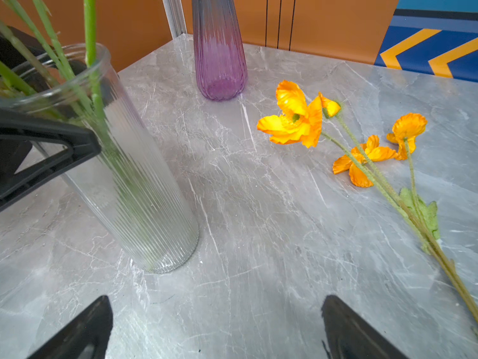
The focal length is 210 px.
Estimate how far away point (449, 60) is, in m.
0.399
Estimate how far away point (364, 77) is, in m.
0.418
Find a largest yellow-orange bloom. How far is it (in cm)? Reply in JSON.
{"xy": [292, 127], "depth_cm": 18.2}
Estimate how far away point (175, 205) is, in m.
0.218
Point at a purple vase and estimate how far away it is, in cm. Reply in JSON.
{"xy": [220, 66], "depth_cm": 40.1}
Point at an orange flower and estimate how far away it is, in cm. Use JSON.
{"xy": [411, 124], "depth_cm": 27.3}
